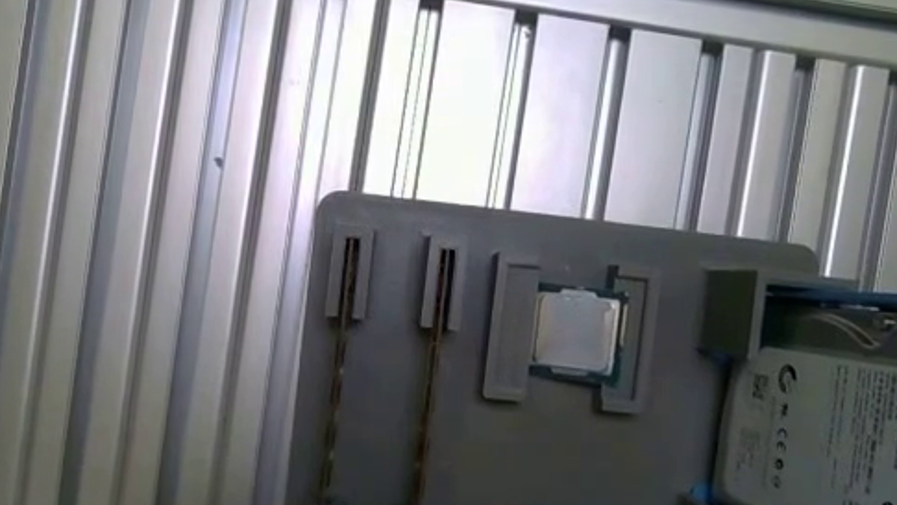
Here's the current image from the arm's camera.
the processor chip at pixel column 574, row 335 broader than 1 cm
Yes.
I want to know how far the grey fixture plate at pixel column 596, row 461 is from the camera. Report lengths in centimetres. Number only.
29.7
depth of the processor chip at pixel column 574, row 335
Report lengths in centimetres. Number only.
28.7
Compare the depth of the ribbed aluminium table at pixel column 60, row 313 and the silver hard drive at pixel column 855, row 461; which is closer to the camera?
silver hard drive
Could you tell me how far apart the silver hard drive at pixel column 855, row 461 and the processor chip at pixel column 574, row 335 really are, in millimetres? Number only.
102
